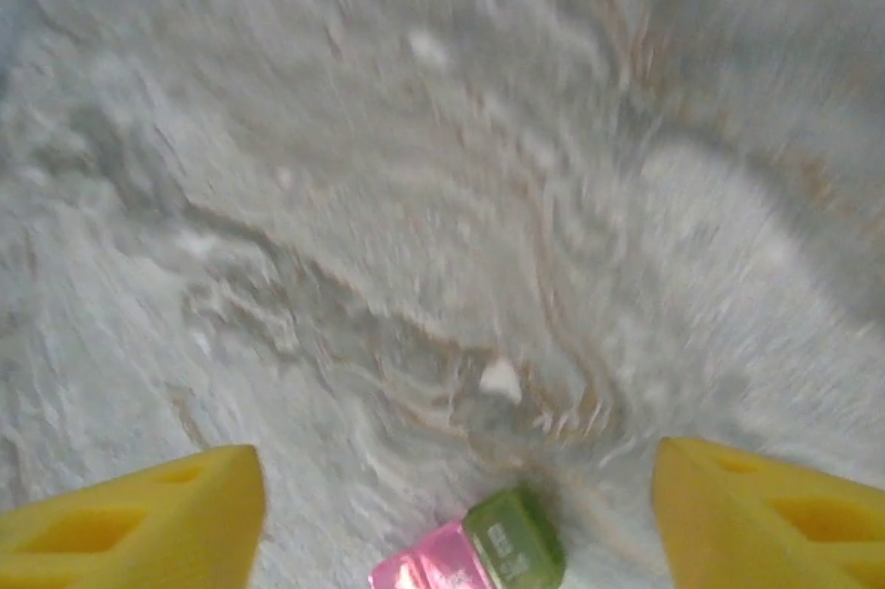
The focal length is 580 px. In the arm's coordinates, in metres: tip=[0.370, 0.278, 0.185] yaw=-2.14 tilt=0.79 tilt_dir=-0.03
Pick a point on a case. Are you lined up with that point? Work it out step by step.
Case: at (472, 564)
Where the gripper would land if lowered straight down: (643, 407)
Gap right in the image: about -0.071 m
Gap up in the image: about -0.063 m
Image right, in the arm's axes = (cos(yaw), sin(yaw)) = (cos(-2.14), sin(-2.14)) = (-0.539, -0.842)
Image up, in the arm's axes = (-sin(yaw), cos(yaw)) = (0.842, -0.539)
Move = gap right * image right + gap up * image up = -0.071 * (-0.539, -0.842) + (-0.063) * (0.842, -0.539) = (-0.015, 0.094) m
Goal = tip + move = (0.370, 0.278) + (-0.015, 0.094) = (0.355, 0.372) m
Distance to move = sqrt((-0.015)^2 + 0.094^2) = 0.095 m
Lined up (within 0.02 m)? 0.095 >= 0.02, so no
